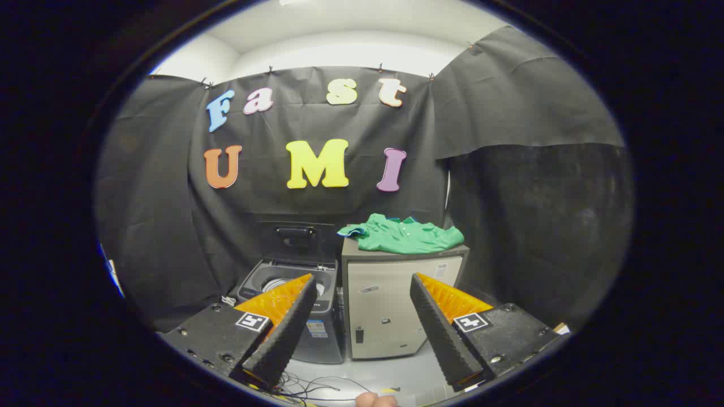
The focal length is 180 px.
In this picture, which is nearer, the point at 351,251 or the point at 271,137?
the point at 351,251

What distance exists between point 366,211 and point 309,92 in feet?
3.088

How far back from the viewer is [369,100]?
942 millimetres

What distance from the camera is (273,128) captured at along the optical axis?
0.895 metres

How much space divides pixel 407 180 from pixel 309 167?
0.583 metres

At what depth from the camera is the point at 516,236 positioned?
0.589 metres

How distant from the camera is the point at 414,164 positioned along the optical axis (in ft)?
3.446

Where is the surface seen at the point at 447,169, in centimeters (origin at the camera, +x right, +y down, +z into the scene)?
(49.8, -25.7, 103.1)

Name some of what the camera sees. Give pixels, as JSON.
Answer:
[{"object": "black-and-white square marker", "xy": [253, 321]}]

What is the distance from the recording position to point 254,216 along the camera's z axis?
987 millimetres

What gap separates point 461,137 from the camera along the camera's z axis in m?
0.807

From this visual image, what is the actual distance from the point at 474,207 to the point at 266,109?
139.3cm

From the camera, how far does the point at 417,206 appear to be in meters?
1.085

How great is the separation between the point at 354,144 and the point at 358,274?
2.620 feet

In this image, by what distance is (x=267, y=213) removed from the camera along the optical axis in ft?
3.271

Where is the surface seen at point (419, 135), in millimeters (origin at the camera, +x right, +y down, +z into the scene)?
(324, -499, 1022)

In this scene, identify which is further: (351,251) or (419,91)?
(419,91)
